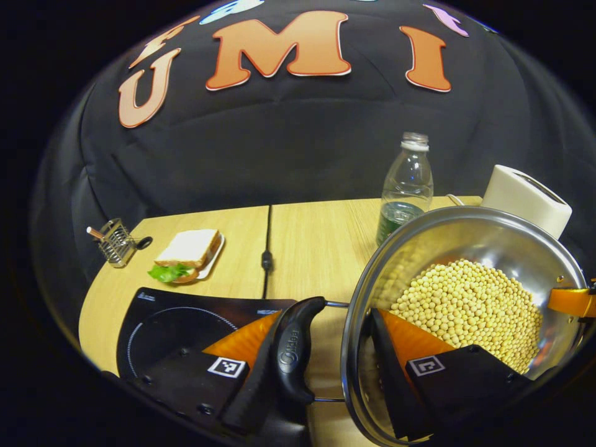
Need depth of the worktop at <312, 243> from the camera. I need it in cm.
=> ~35.9cm
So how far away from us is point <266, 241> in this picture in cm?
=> ~36.9cm
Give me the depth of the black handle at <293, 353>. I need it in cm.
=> ~8.6cm
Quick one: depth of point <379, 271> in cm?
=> ~12.9cm
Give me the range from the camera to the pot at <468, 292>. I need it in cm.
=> ~13.1cm
